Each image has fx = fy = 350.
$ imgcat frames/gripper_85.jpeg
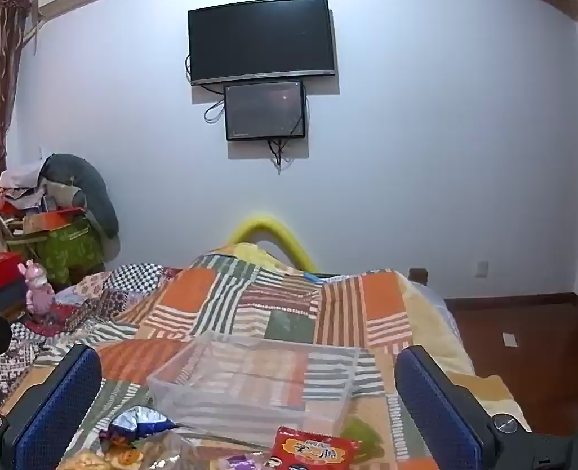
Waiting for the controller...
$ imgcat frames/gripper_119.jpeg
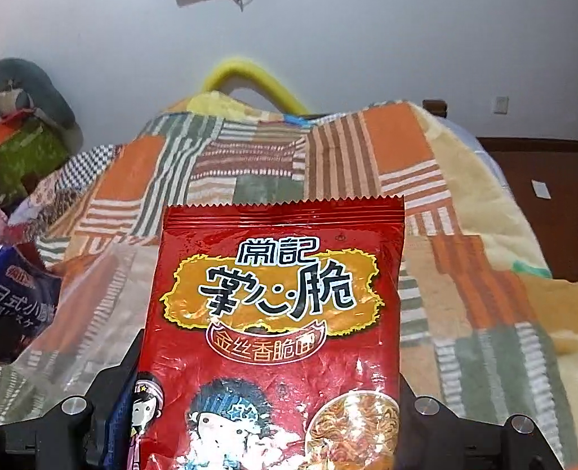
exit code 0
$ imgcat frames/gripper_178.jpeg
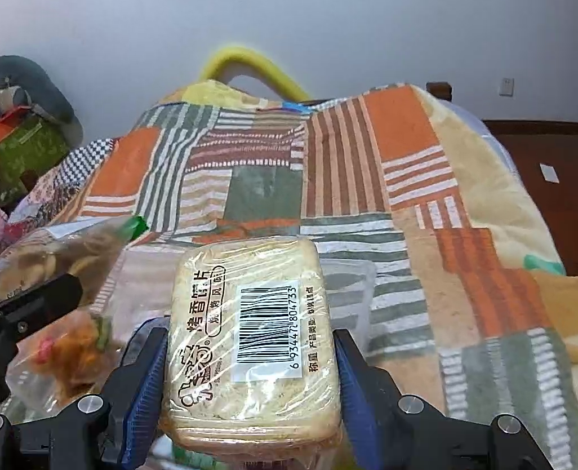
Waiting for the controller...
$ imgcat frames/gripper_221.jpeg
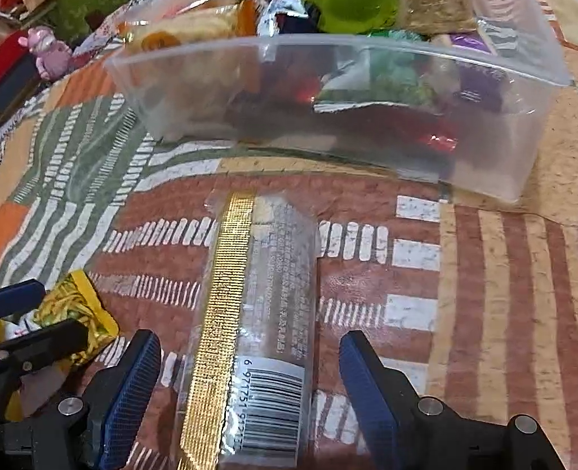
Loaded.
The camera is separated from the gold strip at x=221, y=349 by 0.1 m.
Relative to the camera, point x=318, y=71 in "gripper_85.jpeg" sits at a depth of 1.6 m.
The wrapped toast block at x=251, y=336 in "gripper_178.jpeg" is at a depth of 0.1 m.
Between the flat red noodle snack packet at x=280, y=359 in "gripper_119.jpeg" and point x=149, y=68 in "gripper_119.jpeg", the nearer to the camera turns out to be the flat red noodle snack packet at x=280, y=359 in "gripper_119.jpeg".
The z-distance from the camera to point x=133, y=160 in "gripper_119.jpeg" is 0.7 m.
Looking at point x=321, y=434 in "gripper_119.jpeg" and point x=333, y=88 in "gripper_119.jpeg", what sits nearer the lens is point x=321, y=434 in "gripper_119.jpeg".
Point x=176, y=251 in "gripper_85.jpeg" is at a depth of 1.9 m.
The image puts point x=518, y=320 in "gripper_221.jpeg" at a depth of 0.1 m.
